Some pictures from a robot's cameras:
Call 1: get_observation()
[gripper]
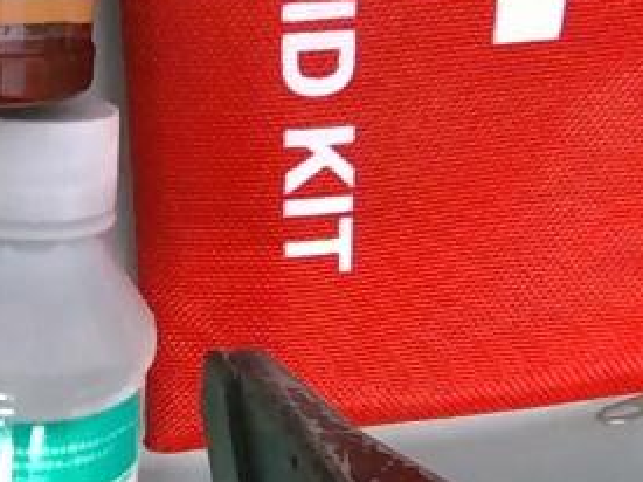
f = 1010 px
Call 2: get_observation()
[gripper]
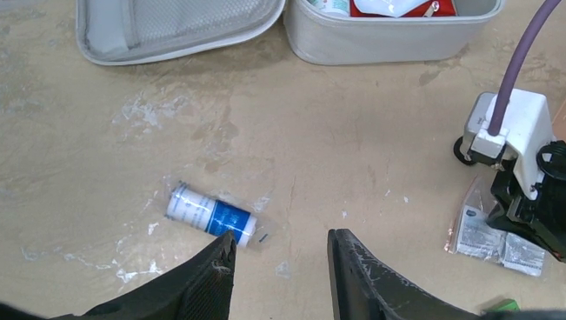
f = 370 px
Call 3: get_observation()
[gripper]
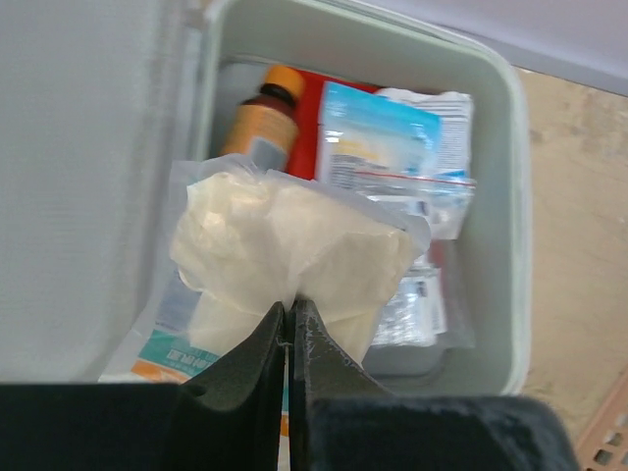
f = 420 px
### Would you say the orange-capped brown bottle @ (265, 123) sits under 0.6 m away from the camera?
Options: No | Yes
Yes

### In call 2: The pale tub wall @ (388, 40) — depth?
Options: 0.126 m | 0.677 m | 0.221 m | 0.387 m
0.387 m

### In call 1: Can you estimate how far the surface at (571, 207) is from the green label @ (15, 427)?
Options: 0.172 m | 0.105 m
0.105 m

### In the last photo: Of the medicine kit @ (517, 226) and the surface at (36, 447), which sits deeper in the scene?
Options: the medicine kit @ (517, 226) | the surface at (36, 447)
the medicine kit @ (517, 226)

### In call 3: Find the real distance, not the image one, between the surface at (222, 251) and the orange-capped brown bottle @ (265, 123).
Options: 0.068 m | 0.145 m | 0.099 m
0.145 m

